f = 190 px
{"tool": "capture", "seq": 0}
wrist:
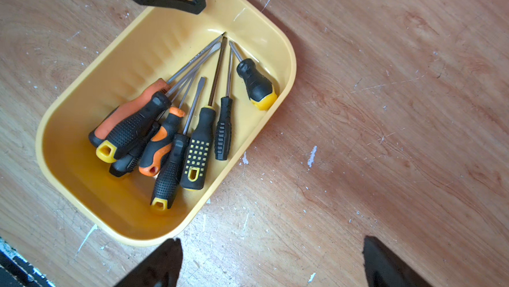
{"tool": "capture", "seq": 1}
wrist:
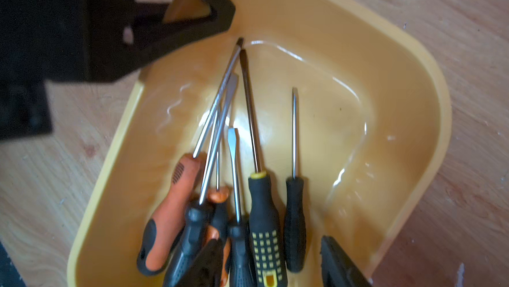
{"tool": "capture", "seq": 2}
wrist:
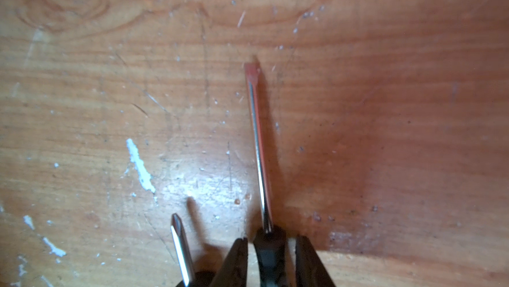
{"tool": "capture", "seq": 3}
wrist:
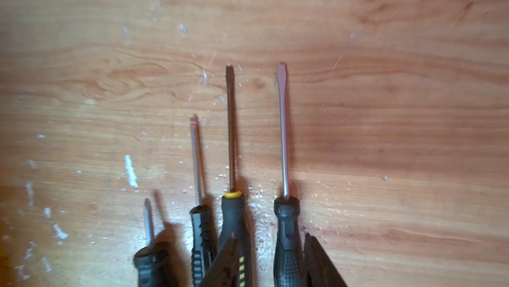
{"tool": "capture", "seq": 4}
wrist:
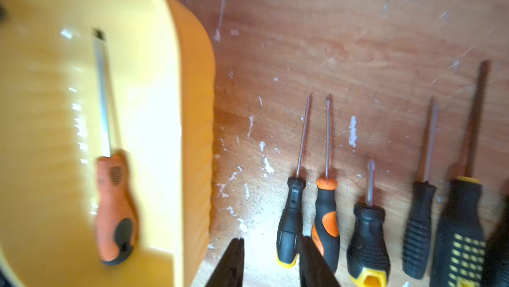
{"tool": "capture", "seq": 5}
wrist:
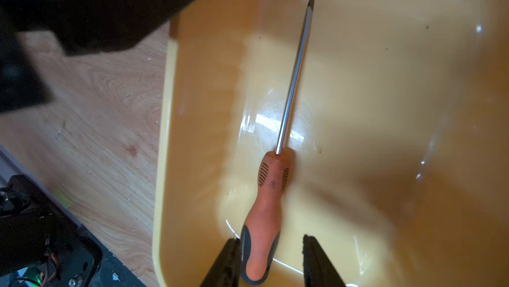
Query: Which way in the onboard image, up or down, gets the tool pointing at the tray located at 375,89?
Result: up
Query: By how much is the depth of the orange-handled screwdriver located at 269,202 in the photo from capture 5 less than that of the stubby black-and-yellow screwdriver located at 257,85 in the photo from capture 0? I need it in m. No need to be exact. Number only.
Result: 0.10
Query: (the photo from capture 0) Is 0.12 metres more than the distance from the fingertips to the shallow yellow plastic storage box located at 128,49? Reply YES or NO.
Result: NO
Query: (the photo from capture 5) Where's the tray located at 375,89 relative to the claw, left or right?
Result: right
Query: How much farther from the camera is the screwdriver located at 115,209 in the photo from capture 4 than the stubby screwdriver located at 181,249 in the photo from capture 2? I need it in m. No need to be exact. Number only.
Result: 0.09
